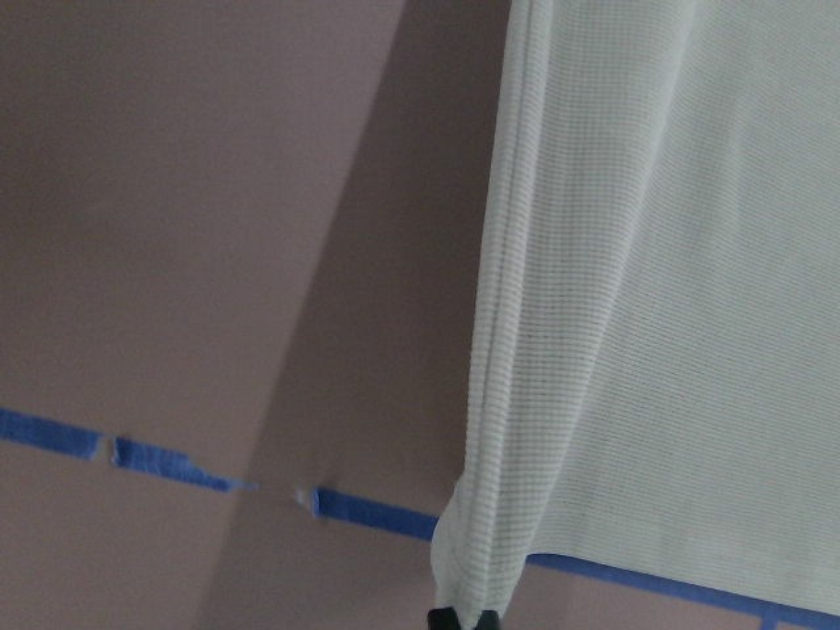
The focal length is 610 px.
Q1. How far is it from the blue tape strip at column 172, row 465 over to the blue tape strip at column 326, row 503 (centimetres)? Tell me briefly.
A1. My estimate is 5.6 cm.

